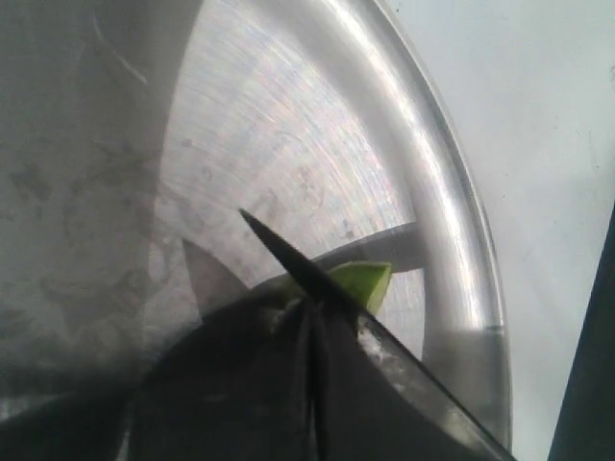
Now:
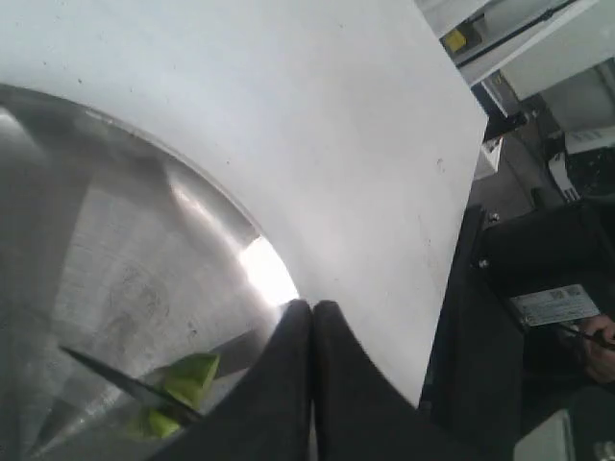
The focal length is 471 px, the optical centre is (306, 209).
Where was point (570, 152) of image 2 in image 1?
out of view
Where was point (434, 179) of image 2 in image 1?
[606, 90]
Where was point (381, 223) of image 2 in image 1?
[551, 133]
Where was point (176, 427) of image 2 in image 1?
hidden
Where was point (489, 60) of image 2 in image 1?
out of view
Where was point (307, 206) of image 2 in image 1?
[476, 94]
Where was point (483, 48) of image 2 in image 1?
out of view
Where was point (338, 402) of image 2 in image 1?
on the gripper
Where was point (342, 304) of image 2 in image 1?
[505, 228]
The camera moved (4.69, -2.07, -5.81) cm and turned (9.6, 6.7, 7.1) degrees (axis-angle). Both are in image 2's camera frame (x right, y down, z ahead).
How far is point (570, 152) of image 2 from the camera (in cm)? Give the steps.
In image 1: out of view, so can't triangulate
Depth by eye ≈ 335.3 cm
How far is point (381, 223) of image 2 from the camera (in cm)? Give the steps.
In image 1: (551, 133)
Lens distortion: small
Corrected for the turn = (551, 133) rotated by (-9.6, -6.7, -7.1) degrees = (476, 190)
Parallax in x = 476 - 381 = 95 px
Pixels from centre = 476 - 306 = 170 px
Depth = (focal length × move right - pixels from centre × move ahead) / parallax = (471 × 4.69 - 170 × (-5.81)) / 95 = (2208.99 - (-987.7)) / 95 = 3196.69 / 95 = 33.6 cm
